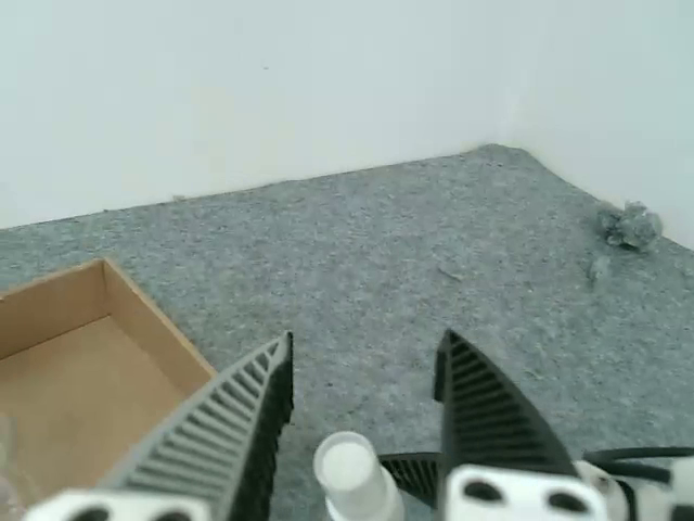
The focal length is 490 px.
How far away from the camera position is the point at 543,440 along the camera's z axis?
8.9 centimetres

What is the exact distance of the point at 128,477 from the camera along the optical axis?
7.8 centimetres

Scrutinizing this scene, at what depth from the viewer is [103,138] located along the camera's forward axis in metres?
0.46

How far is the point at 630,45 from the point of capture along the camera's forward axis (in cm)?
57.5

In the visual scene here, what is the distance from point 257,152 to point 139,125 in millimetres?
125

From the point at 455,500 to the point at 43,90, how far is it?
0.46m

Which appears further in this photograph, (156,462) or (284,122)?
(284,122)

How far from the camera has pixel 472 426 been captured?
0.09m

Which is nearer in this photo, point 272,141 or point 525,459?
point 525,459

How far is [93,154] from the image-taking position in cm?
46.2

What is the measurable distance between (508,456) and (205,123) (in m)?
0.47

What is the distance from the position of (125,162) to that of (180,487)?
45.9 centimetres

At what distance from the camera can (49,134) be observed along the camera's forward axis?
433 mm

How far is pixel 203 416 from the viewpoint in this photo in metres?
0.09

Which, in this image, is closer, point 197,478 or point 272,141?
point 197,478

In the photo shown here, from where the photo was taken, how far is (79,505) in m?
0.07

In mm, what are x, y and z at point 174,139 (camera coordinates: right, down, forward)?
(-162, -117, 486)

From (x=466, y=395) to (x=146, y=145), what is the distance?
1.486 ft

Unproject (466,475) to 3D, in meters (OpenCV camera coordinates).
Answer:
(0.021, 0.035, 0.079)

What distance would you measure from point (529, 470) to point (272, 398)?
0.05 metres

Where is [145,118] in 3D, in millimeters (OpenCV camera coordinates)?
(-179, -129, 459)
